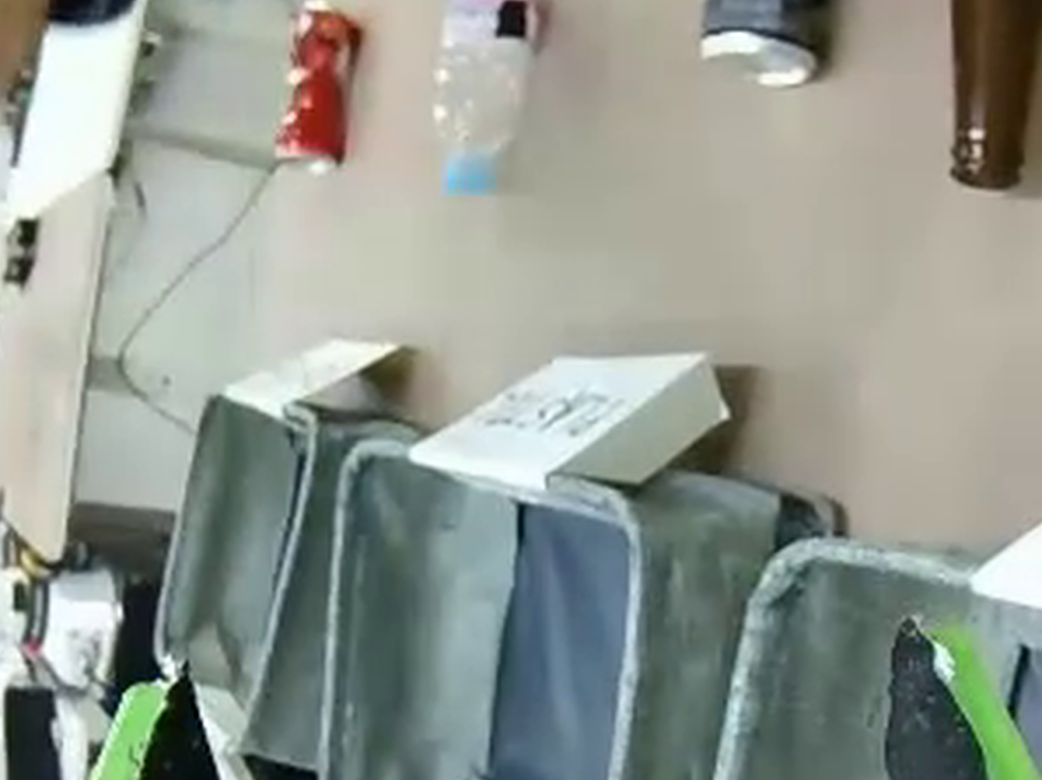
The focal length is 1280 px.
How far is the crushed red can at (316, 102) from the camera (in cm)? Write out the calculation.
Real size ~ 13.1 cm
Endpoints: (307, 165), (330, 10)
Size in the image = sqrt((330 - 307)**2 + (165 - 10)**2) = 157 px
Distance = focal length * real size / size in the image = 1280 * 13.1 / 157 = 106.8 cm
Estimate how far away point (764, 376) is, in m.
0.556
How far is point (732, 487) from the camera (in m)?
0.511
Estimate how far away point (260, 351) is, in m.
1.141
